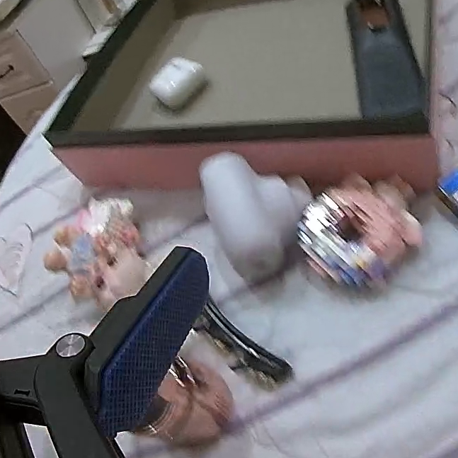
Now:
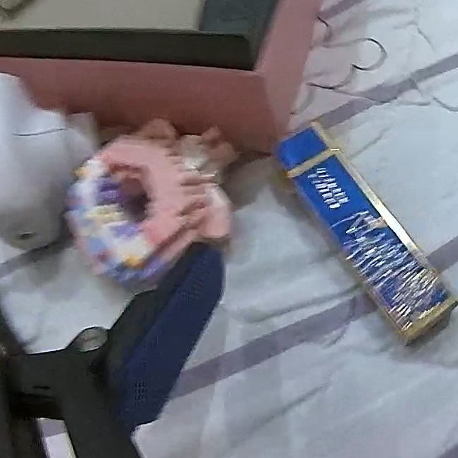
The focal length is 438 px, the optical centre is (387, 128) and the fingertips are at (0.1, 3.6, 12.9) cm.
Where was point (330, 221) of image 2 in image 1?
out of view
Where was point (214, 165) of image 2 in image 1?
[402, 199]
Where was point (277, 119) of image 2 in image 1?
[438, 166]
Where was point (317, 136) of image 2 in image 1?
out of view
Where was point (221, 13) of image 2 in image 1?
[377, 102]
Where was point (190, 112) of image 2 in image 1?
[375, 168]
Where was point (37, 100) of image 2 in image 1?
[257, 170]
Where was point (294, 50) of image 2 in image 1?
[437, 120]
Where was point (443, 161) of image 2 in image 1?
out of view
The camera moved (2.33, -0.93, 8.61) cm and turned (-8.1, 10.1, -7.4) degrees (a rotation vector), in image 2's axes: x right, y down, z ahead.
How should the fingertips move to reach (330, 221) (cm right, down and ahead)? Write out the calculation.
Same point in image 1: out of view, so can't triangulate
Depth by eye ≈ 13.2 cm
Right of the camera = (x − centre x) × depth ÷ focal length = (330 − 387) × 13.2 ÷ 438 = -1.7 cm
Down from the camera = (y − centre y) × depth ÷ focal length = (221 − 128) × 13.2 ÷ 438 = 2.8 cm
From the fingertips = (right, down, depth) − fingertips = (-1.7, 2.8, 13.2) − (0.1, 3.6, 12.9) = (-1.8, -0.8, 0.3) cm
If I closed now, would that point be between the fingertips? yes
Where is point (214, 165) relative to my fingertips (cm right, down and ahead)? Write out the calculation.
Same point in image 1: (402, 199)
Lens distortion: too large to triangulate
Depth by eye ≈ 13.7 cm
Right of the camera ≈ -5.7 cm
Down from the camera ≈ 1.2 cm
From the fingertips = (right, down, depth) − fingertips = (-5.7, 1.2, 13.7) − (0.1, 3.6, 12.9) = (-5.8, -2.4, 0.8) cm
If I closed now, would that point be between the fingertips? no
